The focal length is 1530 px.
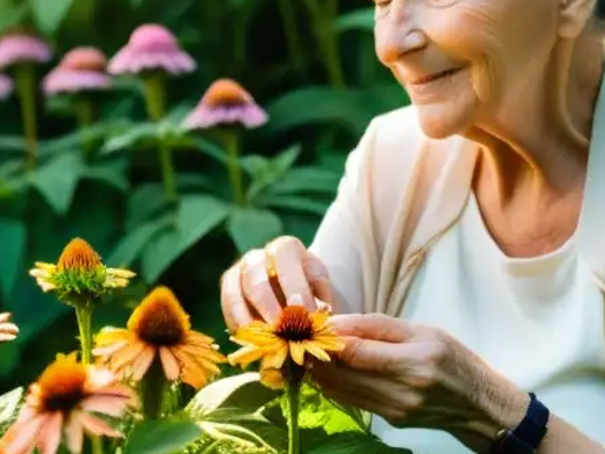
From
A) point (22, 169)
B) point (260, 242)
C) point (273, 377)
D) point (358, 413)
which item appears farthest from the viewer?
point (22, 169)

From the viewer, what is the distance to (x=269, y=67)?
3.46 m

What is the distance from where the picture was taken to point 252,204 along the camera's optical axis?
2688 millimetres

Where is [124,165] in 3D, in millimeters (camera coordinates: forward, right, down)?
(2818, -329, -114)

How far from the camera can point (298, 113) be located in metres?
2.97

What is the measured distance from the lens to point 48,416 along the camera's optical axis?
1.13 m

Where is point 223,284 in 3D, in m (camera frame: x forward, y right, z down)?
(1.78, -0.09, 0.07)

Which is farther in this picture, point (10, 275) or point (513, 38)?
point (10, 275)

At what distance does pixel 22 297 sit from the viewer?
9.15ft

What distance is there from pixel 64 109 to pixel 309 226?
2.24ft

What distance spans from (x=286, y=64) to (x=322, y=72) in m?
0.08

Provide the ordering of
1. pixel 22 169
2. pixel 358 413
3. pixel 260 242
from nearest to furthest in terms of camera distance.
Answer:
pixel 358 413
pixel 260 242
pixel 22 169

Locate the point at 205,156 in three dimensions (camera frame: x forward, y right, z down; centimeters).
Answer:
(316, -20, -14)

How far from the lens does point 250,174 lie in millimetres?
2841

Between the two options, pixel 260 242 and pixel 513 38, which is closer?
pixel 513 38

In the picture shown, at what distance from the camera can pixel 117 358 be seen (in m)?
1.27

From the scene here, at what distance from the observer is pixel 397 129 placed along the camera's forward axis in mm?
2029

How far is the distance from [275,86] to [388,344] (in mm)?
1964

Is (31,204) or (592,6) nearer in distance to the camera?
(592,6)

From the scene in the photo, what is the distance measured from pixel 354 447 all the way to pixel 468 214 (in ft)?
1.80

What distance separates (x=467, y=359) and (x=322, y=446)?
0.17 m

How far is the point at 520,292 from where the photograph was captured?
6.02 feet

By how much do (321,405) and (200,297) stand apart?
1167 millimetres
